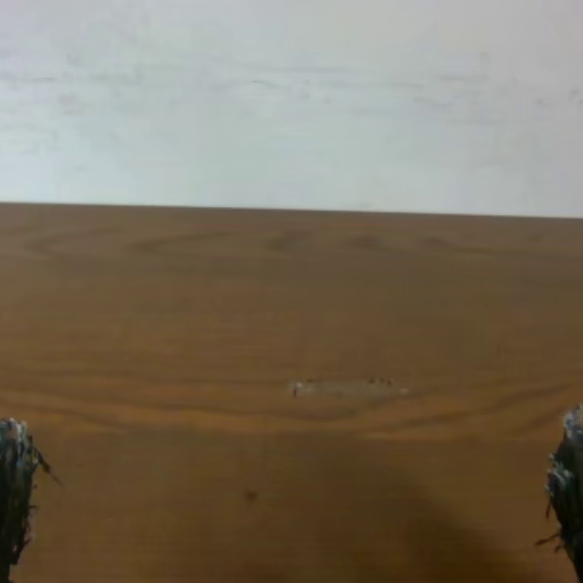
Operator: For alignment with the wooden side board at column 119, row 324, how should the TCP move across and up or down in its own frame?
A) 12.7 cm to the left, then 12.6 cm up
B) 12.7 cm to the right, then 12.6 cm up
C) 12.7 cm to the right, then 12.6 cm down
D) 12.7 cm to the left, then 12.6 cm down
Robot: D
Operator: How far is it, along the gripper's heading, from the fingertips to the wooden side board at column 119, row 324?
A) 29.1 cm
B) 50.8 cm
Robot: A
